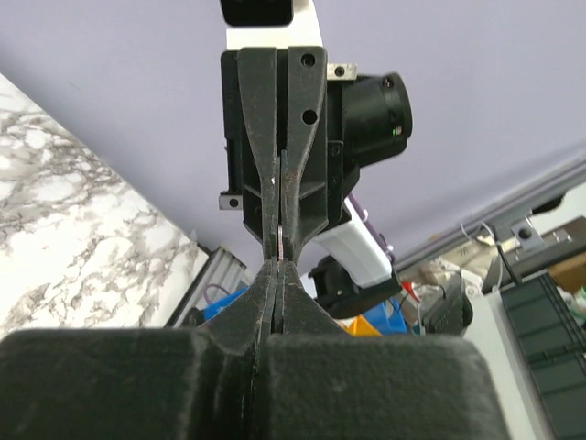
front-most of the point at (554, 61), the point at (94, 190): the point at (554, 61)
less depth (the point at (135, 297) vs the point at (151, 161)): the point at (135, 297)
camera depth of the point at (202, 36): 67cm
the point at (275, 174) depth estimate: 17cm
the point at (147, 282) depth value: 75cm
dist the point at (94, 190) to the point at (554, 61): 90cm
